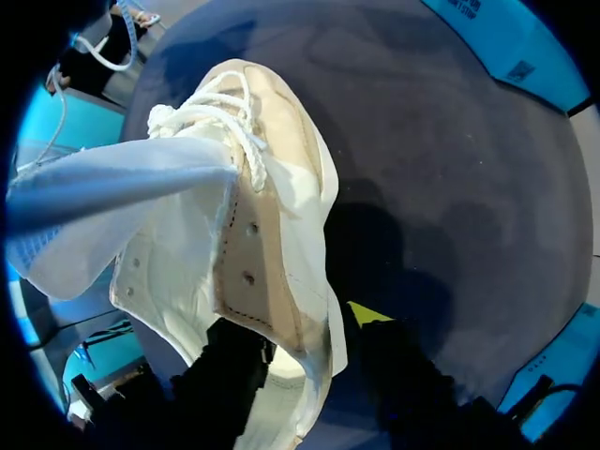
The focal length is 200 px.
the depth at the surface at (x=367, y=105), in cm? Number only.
14.4
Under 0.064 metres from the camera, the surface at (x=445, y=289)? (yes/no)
No.
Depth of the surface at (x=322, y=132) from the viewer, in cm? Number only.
15.2
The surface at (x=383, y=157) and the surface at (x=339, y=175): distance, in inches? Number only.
1.6
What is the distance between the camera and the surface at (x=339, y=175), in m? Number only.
0.150
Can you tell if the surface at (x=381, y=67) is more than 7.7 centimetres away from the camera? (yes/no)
Yes.
